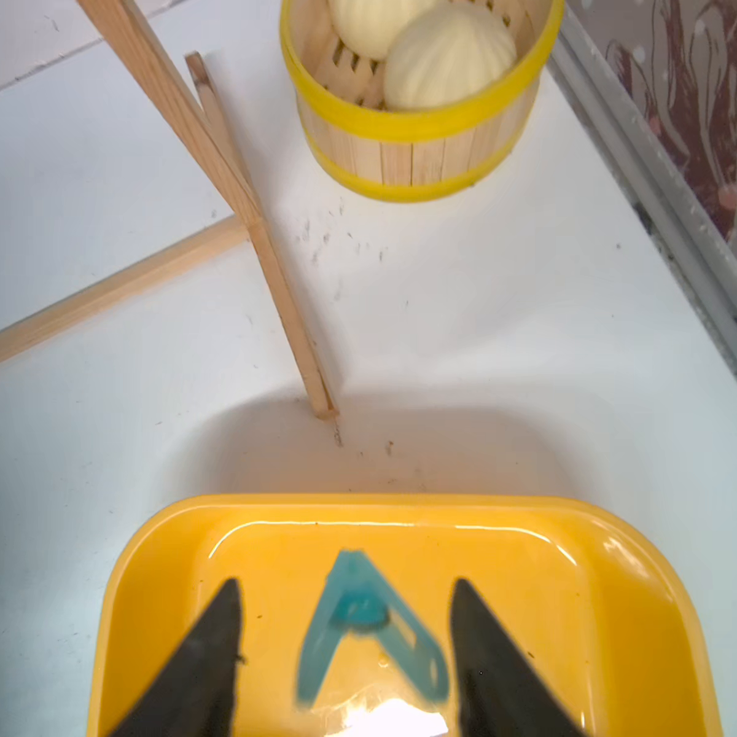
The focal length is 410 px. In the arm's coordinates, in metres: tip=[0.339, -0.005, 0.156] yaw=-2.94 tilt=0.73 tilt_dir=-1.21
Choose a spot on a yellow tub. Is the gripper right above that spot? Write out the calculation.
Yellow tub: at (388, 505)
Spot straight below the gripper: (378, 529)
Error right in the picture ≈ 0.008 m
Error up in the picture ≈ 0.015 m
Picture right, in the arm's axes = (cos(yaw), sin(yaw)) = (cos(-2.94), sin(-2.94)) = (-0.980, -0.200)
Picture up, in the arm's axes = (-sin(yaw), cos(yaw)) = (0.200, -0.980)
Move = error right × picture right + error up × picture up = 0.008 × (-0.980, -0.200) + 0.015 × (0.200, -0.980) = (-0.005, -0.016) m
New position = tip + move = (0.339, -0.005) + (-0.005, -0.016) = (0.334, -0.021) m
Length of the move = √((-0.005)² + (-0.016)²) = 0.017 m
Lined up (within 0.02 m)? 0.017 < 0.02, so yes
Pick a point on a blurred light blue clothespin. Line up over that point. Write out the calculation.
Blurred light blue clothespin: at (350, 601)
Spot straight below the gripper: (378, 529)
Error right in the picture ≈ -0.015 m
Error up in the picture ≈ -0.036 m
Picture right, in the arm's axes = (cos(yaw), sin(yaw)) = (cos(-2.94), sin(-2.94)) = (-0.980, -0.200)
Picture up, in the arm's axes = (-sin(yaw), cos(yaw)) = (0.200, -0.980)
Move = error right × picture right + error up × picture up = -0.015 × (-0.980, -0.200) + (-0.036) × (0.200, -0.980) = (0.007, 0.038) m
New position = tip + move = (0.339, -0.005) + (0.007, 0.038) = (0.346, 0.033) m
Length of the move = √(0.007² + 0.038²) = 0.039 m
Already lined up (within 0.02 m)? 0.039 ≥ 0.02, so no
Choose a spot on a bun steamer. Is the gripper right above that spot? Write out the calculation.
Bun steamer: at (419, 128)
Spot straight below the gripper: (378, 529)
Error right in the picture ≈ 0.028 m
Error up in the picture ≈ 0.197 m
Picture right, in the arm's axes = (cos(yaw), sin(yaw)) = (cos(-2.94), sin(-2.94)) = (-0.980, -0.200)
Picture up, in the arm's axes = (-sin(yaw), cos(yaw)) = (0.200, -0.980)
Move = error right × picture right + error up × picture up = 0.028 × (-0.980, -0.200) + 0.197 × (0.200, -0.980) = (0.012, -0.199) m
New position = tip + move = (0.339, -0.005) + (0.012, -0.199) = (0.351, -0.204) m
Length of the move = √(0.012² + (-0.199)²) = 0.199 m
Lined up (within 0.02 m)? 0.199 ≥ 0.02, so no
